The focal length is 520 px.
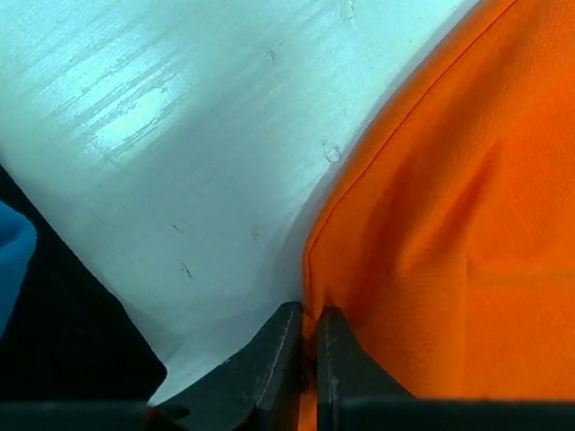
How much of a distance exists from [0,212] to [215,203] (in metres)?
0.049

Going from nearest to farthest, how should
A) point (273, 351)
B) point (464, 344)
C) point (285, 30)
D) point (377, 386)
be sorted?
1. point (377, 386)
2. point (273, 351)
3. point (285, 30)
4. point (464, 344)

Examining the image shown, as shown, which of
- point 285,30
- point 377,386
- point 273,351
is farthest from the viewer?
point 285,30

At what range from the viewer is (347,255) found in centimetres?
14.2

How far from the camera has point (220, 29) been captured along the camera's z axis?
126mm

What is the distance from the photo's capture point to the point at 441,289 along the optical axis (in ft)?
0.450

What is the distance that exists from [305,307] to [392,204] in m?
0.038

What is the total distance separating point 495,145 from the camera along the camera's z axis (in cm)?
13.6

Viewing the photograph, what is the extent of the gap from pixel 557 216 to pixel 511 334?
0.040 metres

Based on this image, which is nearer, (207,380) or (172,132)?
(207,380)

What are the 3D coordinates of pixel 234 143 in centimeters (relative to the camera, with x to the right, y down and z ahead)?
(-1.3, -1.8, 13.3)

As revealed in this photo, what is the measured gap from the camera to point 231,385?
3.39 inches

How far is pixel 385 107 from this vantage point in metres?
0.134

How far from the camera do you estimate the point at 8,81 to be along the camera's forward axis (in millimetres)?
124

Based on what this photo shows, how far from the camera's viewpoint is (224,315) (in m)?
0.146

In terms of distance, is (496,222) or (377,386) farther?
(496,222)

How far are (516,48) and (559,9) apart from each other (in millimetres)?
14

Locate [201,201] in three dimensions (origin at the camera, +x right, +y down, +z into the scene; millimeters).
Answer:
(-22, -3, 136)

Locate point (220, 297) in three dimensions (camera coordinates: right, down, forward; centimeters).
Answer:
(-1.8, 2.3, 14.4)

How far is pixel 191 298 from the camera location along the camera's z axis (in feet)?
0.470

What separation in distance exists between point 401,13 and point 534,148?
0.052 m

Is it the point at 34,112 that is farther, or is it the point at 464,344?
the point at 464,344

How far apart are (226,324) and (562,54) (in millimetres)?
117
